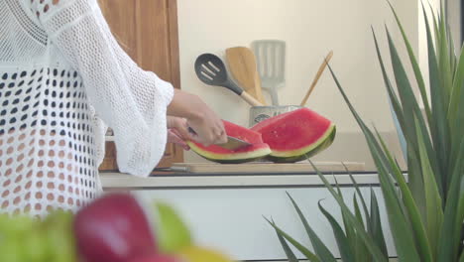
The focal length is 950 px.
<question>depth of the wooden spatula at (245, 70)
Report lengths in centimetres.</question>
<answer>279.4</answer>
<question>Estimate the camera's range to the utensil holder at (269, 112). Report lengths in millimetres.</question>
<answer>2586</answer>
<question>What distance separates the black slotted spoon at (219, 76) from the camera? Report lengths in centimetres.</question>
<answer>274.3</answer>
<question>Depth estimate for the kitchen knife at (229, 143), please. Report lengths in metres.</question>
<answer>2.283</answer>
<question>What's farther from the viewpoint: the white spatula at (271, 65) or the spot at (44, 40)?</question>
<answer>white spatula at (271, 65)</answer>
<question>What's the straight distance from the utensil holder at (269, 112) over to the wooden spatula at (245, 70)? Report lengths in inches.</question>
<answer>9.9</answer>
